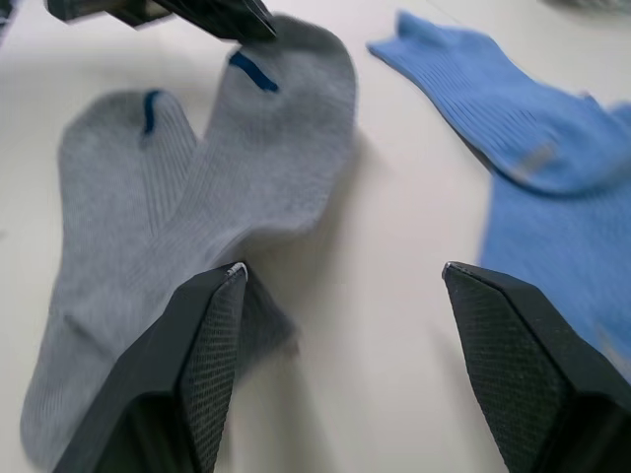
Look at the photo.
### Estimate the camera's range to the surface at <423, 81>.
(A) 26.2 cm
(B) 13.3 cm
A

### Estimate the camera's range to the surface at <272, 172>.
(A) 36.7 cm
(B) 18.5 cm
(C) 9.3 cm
B

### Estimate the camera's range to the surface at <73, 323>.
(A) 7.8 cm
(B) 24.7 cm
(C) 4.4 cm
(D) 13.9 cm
D

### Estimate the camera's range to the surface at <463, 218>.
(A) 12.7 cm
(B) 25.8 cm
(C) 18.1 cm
C

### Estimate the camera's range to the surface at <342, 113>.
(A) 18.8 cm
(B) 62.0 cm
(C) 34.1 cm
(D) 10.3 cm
A

